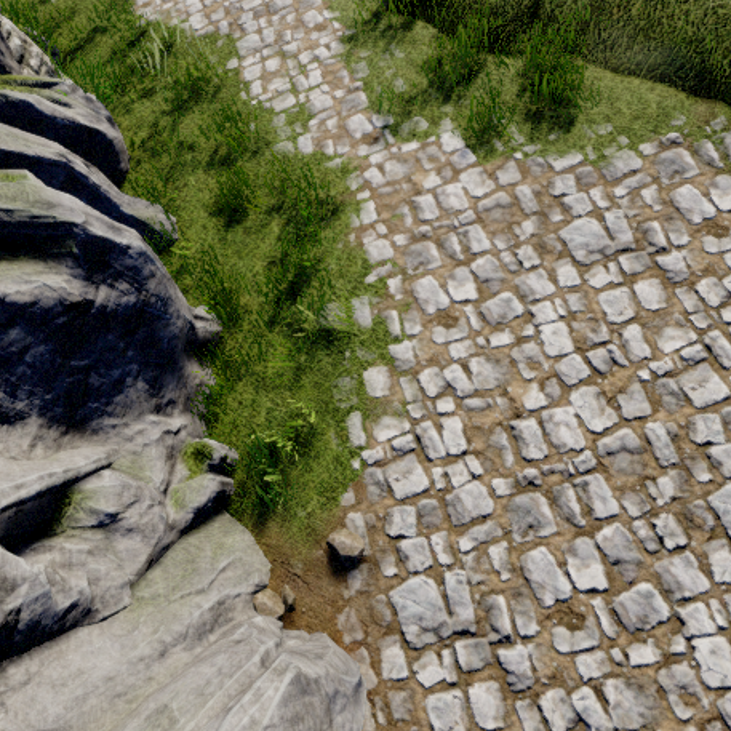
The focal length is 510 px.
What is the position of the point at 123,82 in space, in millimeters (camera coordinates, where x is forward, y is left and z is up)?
(8100, 4042, 4736)

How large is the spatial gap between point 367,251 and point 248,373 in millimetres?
1884

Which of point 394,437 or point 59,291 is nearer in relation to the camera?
point 59,291

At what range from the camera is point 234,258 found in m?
6.01

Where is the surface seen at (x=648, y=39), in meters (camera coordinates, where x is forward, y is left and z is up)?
(5.91, -3.24, 3.76)

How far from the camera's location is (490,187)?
577 cm

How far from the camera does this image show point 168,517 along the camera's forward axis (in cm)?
414

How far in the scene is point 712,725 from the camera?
13.6ft

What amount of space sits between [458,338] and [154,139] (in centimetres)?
513

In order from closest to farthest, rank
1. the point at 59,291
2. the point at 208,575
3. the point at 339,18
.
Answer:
the point at 59,291
the point at 208,575
the point at 339,18

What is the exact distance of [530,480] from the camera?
186 inches

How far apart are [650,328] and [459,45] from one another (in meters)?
4.17

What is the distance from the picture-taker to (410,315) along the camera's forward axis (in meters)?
5.35

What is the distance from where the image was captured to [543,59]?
608 centimetres

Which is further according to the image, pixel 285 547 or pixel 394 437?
pixel 394 437

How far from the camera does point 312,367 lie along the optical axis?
522 centimetres

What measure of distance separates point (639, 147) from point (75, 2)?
10.9m

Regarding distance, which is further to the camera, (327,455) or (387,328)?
(387,328)

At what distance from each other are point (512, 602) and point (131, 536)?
312 cm

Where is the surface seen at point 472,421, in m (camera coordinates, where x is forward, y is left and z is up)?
(4.93, -1.00, -0.52)

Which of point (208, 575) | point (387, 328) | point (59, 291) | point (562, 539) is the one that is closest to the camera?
point (59, 291)

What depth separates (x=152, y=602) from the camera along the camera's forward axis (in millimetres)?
3764

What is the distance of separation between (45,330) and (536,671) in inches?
181
